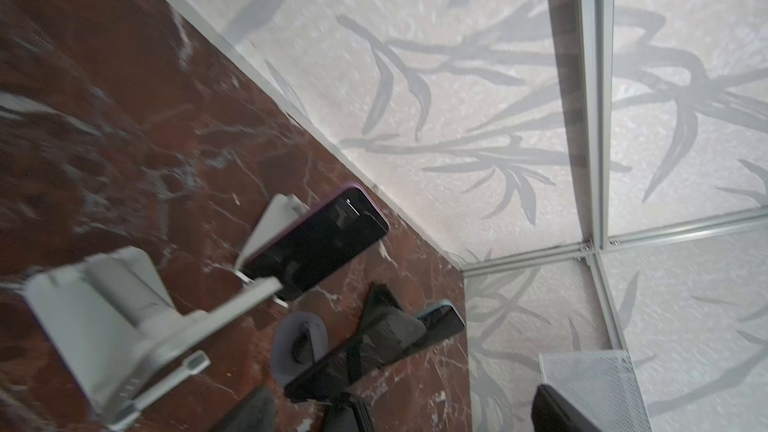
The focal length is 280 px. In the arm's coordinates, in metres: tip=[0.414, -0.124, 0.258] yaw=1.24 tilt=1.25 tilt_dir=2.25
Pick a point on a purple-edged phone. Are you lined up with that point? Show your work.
Purple-edged phone: at (344, 225)
Going straight down, the gripper lands at: (127, 402)
Offset right in the image ≈ 0.090 m
Offset up in the image ≈ 0.144 m
Image right, in the arm's axes = (cos(yaw), sin(yaw)) = (cos(1.24), sin(1.24)) = (0.325, 0.946)
Image up, in the arm's axes = (-sin(yaw), cos(yaw)) = (-0.946, 0.325)
Move = offset right × image right + offset up × image up = 0.090 × (0.325, 0.946) + 0.144 × (-0.946, 0.325) = (-0.107, 0.132) m
Goal = tip + move = (0.414, -0.124) + (-0.107, 0.132) = (0.307, 0.008) m
Length of the move = √((-0.107)² + 0.132²) = 0.170 m
Lined up (within 0.02 m)? 0.170 ≥ 0.02, so no
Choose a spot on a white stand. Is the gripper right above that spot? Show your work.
White stand: at (91, 320)
Going straight down, the gripper lands at: (127, 402)
Offset right in the image ≈ -0.034 m
Offset up in the image ≈ 0.047 m
Image right, in the arm's axes = (cos(yaw), sin(yaw)) = (cos(1.24), sin(1.24)) = (0.325, 0.946)
Image up, in the arm's axes = (-sin(yaw), cos(yaw)) = (-0.946, 0.325)
Move = offset right × image right + offset up × image up = -0.034 × (0.325, 0.946) + 0.047 × (-0.946, 0.325) = (-0.056, -0.017) m
Goal = tip + move = (0.414, -0.124) + (-0.056, -0.017) = (0.358, -0.141) m
Length of the move = √((-0.056)² + (-0.017)²) = 0.059 m
Lined up (within 0.02 m)? 0.059 ≥ 0.02, so no
